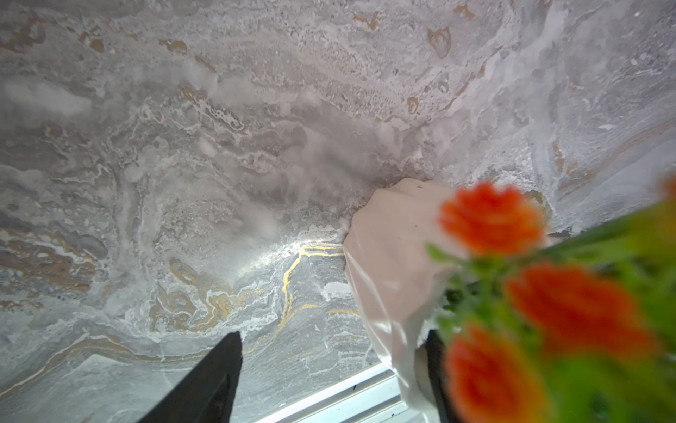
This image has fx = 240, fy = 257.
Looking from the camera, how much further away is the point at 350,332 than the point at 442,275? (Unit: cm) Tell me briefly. Estimated 9.9 cm.
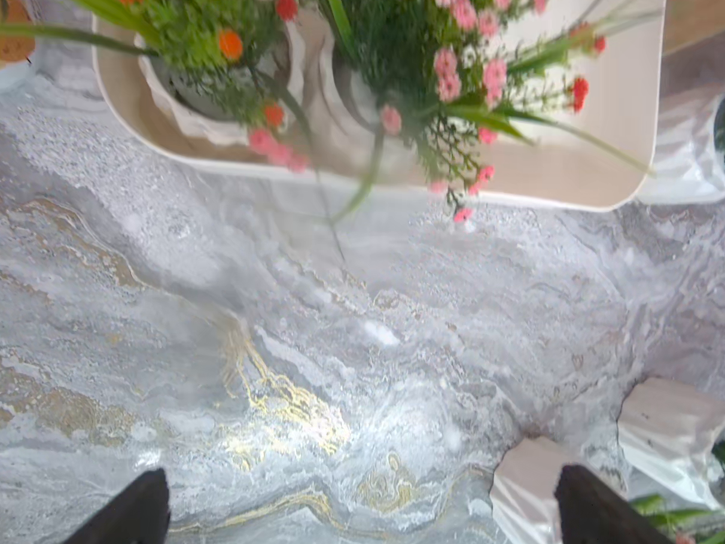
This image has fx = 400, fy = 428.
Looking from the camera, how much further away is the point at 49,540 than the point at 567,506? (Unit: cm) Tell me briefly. Estimated 18.4 cm.
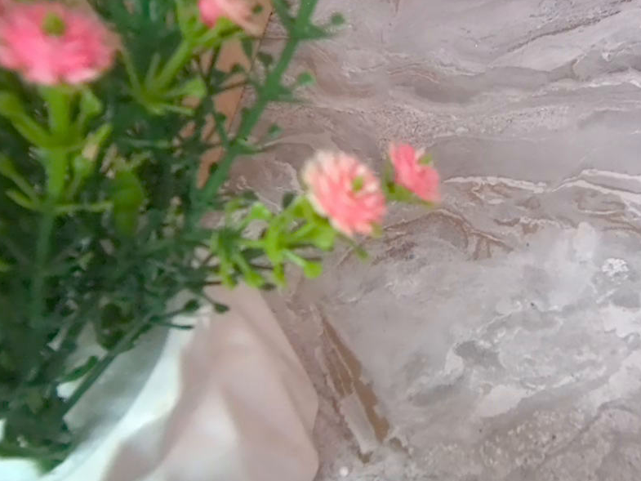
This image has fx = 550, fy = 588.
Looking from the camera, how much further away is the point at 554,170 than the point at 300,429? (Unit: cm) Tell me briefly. Estimated 5.5 cm.
